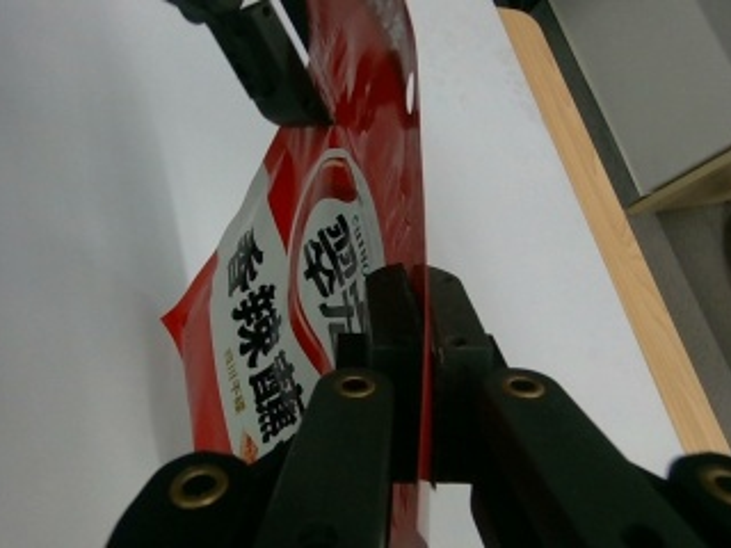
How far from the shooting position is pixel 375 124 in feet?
0.36

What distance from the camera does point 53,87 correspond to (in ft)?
0.98

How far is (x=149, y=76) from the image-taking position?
1.076 feet

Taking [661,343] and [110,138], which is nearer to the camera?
[110,138]

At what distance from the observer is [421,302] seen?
8.9 cm

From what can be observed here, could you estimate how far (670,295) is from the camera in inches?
56.73

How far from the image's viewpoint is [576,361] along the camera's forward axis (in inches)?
15.23

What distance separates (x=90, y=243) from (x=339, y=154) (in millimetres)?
198

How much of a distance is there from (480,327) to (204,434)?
169mm

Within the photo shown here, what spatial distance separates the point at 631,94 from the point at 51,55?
1.51 metres

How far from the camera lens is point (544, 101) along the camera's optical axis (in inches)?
20.65

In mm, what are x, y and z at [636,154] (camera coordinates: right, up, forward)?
(786, 348, 1433)

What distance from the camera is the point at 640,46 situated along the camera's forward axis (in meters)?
1.36

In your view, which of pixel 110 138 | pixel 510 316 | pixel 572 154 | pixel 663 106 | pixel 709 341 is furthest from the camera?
pixel 709 341

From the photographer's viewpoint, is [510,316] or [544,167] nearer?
[510,316]

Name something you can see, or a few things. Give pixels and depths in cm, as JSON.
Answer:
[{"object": "foil", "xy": [419, 284], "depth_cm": 9.2}]

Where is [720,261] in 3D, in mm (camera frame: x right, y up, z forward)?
(1148, 41, 1594)

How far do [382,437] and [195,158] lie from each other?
0.30 metres
